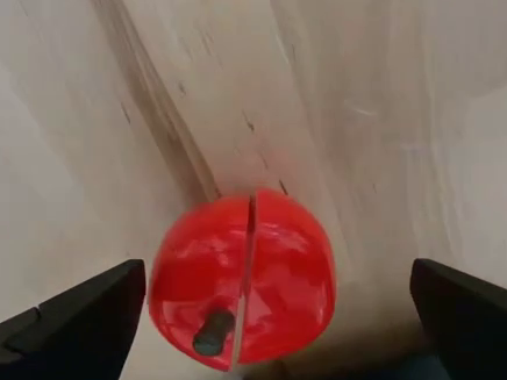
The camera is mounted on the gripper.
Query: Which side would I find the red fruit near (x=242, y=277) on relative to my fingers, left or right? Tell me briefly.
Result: Left, that's it.
